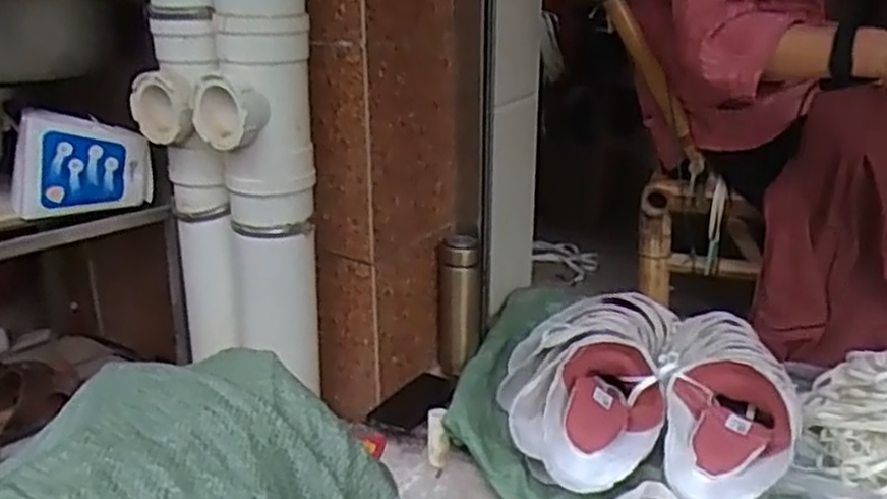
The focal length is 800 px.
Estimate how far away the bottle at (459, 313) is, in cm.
132.3
